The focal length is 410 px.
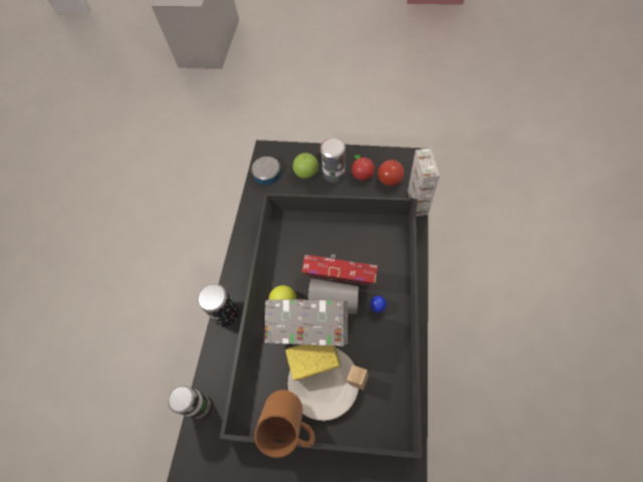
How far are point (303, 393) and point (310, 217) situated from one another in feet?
1.53

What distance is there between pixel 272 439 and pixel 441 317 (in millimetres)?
1041

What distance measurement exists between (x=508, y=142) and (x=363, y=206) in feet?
4.41

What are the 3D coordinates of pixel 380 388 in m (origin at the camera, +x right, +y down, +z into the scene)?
(0.132, 0.330, 0.925)

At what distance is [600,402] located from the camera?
149.3 centimetres

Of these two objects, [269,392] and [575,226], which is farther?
[575,226]

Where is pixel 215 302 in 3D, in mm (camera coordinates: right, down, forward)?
(-237, 138, 922)

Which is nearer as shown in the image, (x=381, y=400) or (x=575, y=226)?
(x=381, y=400)

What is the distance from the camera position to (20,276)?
6.264 ft

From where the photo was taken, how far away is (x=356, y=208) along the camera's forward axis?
112.9 cm

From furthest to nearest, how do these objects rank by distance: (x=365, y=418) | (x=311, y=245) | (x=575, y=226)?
1. (x=575, y=226)
2. (x=311, y=245)
3. (x=365, y=418)

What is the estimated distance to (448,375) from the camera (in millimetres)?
1573

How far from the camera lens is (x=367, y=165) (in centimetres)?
115.9

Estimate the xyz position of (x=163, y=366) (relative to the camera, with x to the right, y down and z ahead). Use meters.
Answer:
(-0.638, 0.504, 1.665)

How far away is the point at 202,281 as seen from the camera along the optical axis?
1.83 m

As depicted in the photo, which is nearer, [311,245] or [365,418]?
[365,418]

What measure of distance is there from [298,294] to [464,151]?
1424 millimetres

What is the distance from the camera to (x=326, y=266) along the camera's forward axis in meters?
0.96

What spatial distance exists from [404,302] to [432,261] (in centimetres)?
83.8

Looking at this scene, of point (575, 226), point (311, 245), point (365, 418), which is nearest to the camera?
point (365, 418)

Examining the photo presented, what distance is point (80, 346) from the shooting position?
172.7cm

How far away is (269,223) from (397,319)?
1.427 ft

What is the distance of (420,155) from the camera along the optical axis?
1.02 meters
